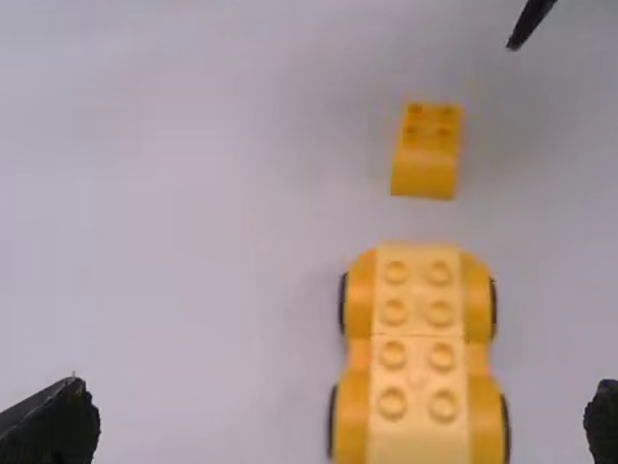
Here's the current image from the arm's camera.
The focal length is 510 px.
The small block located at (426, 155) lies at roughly 24.2 cm from the camera.
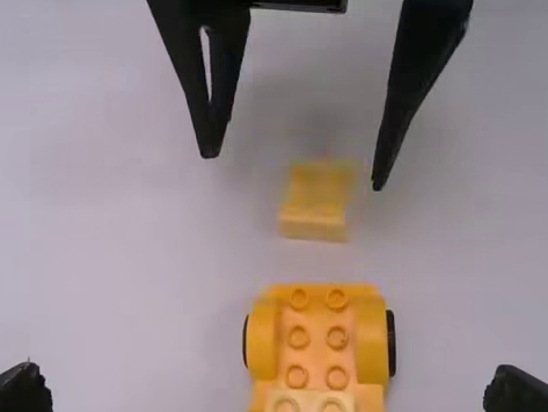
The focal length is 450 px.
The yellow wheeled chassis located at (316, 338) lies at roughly 17.4 cm from the camera.
